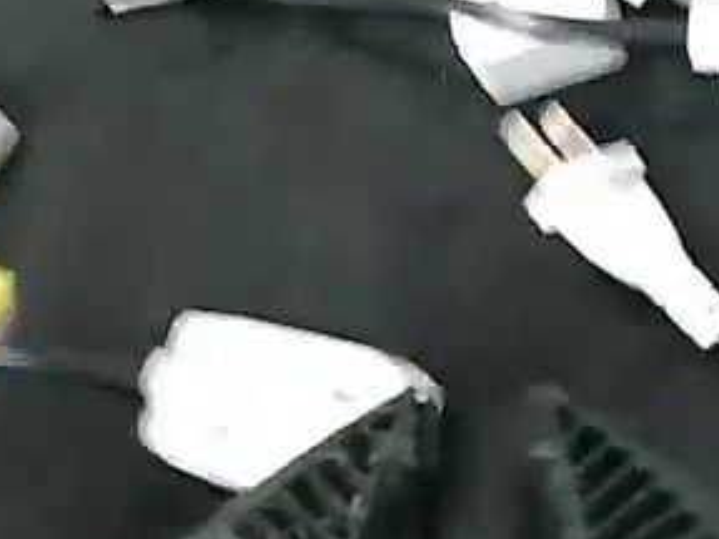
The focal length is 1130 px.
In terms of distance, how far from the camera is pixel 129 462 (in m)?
0.25

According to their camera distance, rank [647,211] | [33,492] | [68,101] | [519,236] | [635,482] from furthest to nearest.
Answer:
[68,101] → [33,492] → [519,236] → [647,211] → [635,482]

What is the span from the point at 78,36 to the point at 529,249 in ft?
0.46

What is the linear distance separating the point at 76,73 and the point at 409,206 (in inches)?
4.17

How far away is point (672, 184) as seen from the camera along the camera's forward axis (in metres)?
0.21

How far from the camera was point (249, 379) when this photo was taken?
0.722ft

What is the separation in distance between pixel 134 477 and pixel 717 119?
0.14 metres

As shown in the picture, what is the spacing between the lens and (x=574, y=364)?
0.21 m

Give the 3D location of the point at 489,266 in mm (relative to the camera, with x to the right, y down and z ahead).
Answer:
(26, 0, 223)

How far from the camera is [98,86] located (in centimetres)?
29.1

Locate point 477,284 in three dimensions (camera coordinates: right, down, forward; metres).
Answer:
(0.023, 0.003, 0.223)

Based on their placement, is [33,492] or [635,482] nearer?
[635,482]

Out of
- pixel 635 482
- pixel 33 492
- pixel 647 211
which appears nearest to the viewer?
pixel 635 482

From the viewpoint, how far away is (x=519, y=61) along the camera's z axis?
0.712 feet

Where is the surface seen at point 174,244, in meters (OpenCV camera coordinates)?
(-0.041, -0.006, 0.264)

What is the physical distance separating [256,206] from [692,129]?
0.10m

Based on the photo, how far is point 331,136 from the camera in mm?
251

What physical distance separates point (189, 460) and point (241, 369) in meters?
0.02

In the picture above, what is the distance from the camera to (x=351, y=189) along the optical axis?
0.802ft

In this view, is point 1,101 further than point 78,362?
Yes

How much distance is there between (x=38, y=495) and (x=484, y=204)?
118mm

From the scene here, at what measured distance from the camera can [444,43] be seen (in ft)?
0.80

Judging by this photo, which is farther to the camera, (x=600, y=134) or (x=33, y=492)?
(x=33, y=492)
